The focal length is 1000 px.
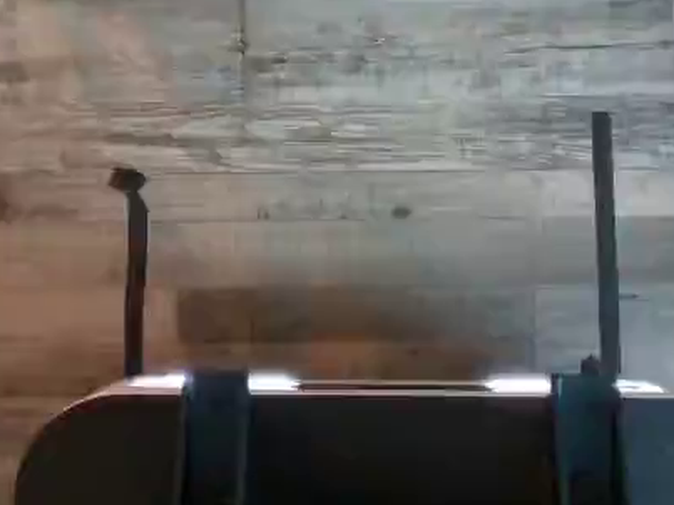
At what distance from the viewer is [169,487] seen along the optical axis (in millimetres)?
659

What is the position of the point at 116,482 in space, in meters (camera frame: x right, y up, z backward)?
(-0.144, -0.150, -0.660)

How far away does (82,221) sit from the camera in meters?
0.99

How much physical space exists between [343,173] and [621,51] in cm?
29.5

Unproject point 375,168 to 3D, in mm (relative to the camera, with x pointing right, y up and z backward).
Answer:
(38, 83, -988)

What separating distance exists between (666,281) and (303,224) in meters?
0.36

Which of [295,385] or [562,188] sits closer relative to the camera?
[295,385]

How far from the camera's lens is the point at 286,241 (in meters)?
0.99

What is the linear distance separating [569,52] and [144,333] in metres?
0.50

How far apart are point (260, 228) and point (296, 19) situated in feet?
0.69

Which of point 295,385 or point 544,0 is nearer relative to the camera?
point 295,385

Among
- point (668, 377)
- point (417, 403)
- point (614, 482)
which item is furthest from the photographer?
point (668, 377)

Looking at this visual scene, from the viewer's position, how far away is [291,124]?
989 mm

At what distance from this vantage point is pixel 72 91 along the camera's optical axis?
992mm

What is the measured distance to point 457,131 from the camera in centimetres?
98.7

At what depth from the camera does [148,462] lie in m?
0.66

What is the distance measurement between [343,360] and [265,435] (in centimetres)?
33.5

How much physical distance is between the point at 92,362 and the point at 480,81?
470 mm

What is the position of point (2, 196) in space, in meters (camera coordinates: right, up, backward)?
(-0.330, 0.055, -0.994)

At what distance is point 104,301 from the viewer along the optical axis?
992 millimetres

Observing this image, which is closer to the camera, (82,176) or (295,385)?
(295,385)

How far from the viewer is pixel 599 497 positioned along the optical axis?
0.61 m

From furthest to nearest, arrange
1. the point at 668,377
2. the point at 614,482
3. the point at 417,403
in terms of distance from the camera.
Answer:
the point at 668,377, the point at 417,403, the point at 614,482
